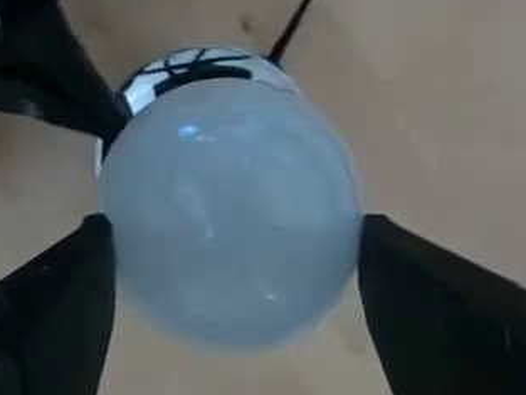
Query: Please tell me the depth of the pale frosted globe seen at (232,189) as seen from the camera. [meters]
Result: It's roughly 0.100 m from the lens.
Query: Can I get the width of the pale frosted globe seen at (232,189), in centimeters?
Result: 4.8 cm wide.
